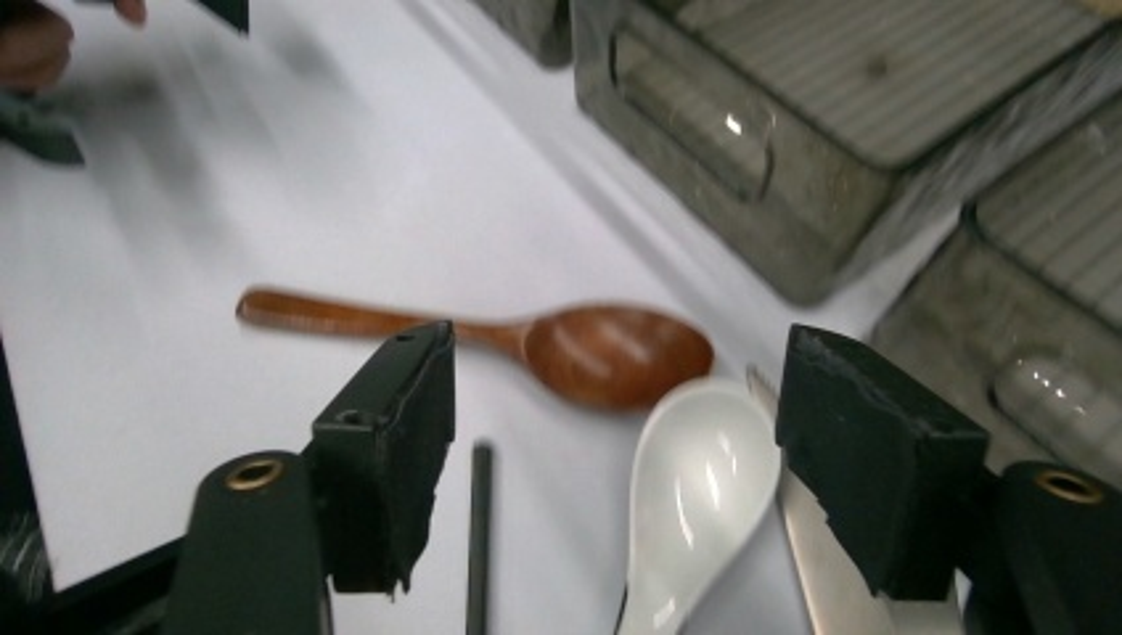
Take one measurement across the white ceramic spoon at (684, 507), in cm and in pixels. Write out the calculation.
Actual span ~ 3.9 cm
Opposite edges: (630, 502), (764, 515)
Span in the image = sqrt((764 - 630)**2 + (515 - 502)**2) = 135 px
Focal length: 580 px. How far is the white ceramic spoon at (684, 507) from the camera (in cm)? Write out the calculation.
Distance from the camera = focal length * actual span / span in the image = 580 * 3.9 / 135 = 16.8 cm
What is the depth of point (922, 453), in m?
0.07
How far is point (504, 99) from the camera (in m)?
0.28
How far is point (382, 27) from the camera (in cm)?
32.1
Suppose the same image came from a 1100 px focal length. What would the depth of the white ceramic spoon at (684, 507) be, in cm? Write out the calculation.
Distance from the camera = focal length * actual span / span in the image = 1100 * 3.9 / 135 = 31.8 cm
